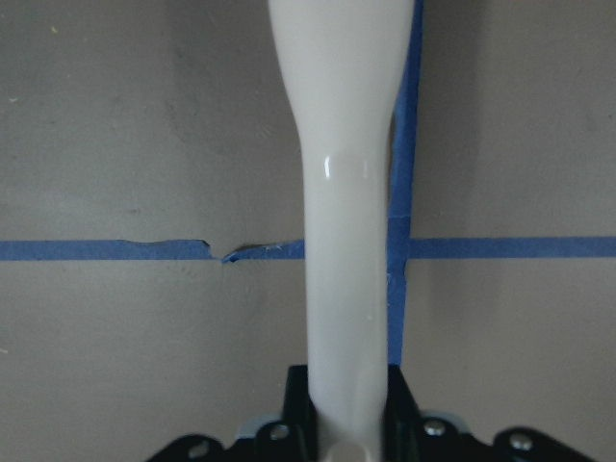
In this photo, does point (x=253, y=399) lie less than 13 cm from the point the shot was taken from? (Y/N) N
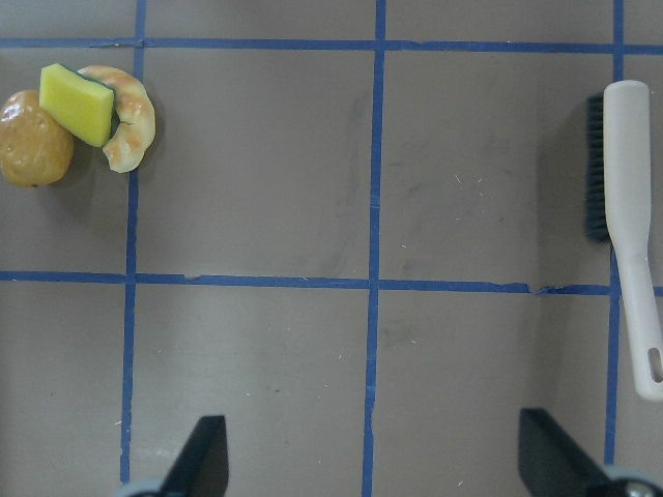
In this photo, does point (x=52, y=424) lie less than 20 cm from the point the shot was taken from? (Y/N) N
